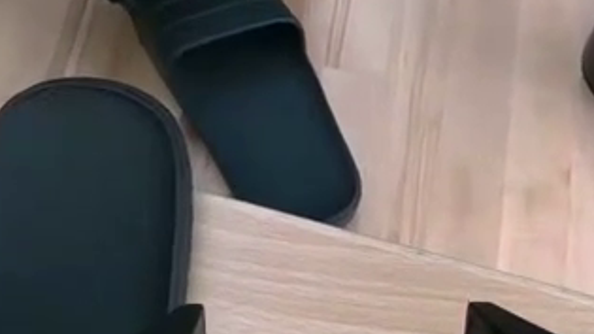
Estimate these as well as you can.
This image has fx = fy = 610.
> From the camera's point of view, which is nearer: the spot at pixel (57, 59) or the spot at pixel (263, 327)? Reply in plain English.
I'd say the spot at pixel (263, 327).
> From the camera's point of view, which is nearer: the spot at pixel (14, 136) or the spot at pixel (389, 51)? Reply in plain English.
I'd say the spot at pixel (14, 136).
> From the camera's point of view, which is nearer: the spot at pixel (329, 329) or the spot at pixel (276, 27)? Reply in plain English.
I'd say the spot at pixel (329, 329).
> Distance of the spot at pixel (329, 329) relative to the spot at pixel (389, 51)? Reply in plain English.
Best guess: 0.265 m.
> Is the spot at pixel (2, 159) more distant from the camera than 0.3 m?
No.
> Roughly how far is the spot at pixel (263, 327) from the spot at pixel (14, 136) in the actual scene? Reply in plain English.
~0.118 m
